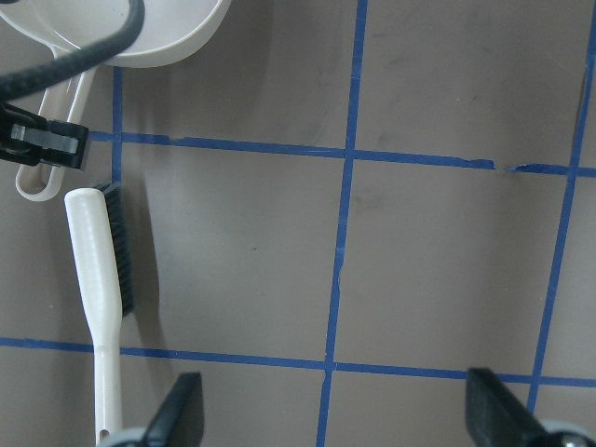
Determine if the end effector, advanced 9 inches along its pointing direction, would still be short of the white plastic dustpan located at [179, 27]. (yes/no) yes
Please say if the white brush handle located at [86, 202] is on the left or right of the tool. left
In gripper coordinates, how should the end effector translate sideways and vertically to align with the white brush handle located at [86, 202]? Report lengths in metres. left: 0.215, up: 0.055
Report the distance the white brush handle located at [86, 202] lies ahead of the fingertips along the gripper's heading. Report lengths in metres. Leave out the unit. 0.253
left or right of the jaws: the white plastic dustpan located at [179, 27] left
